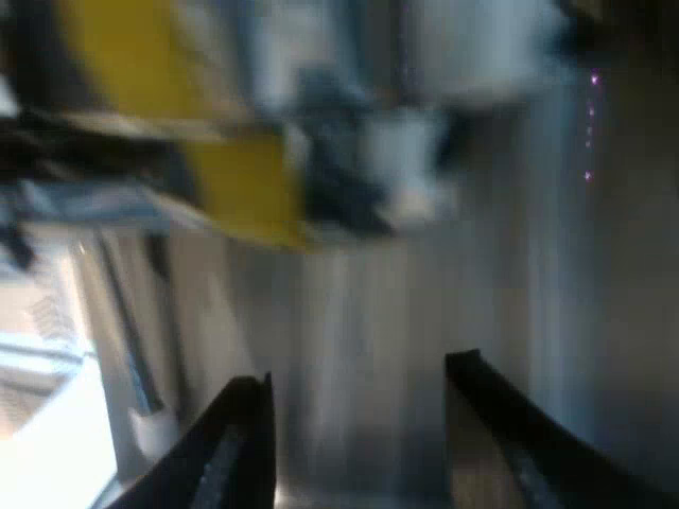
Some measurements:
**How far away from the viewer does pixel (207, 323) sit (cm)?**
20.0

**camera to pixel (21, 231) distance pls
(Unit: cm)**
12.2

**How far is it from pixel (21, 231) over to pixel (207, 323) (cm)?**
8.4

